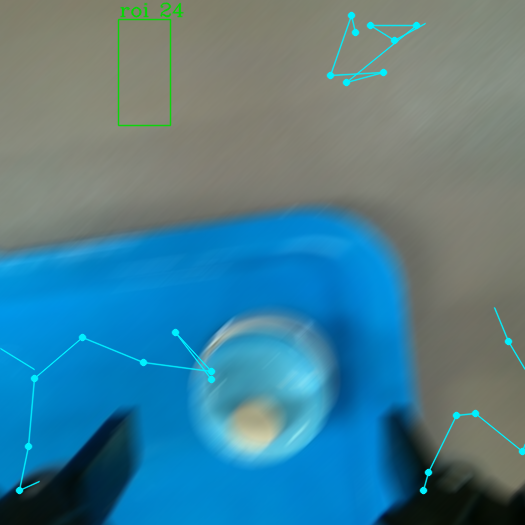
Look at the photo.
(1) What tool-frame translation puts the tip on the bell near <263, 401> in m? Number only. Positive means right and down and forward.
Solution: 0.001, -0.005, 0.004
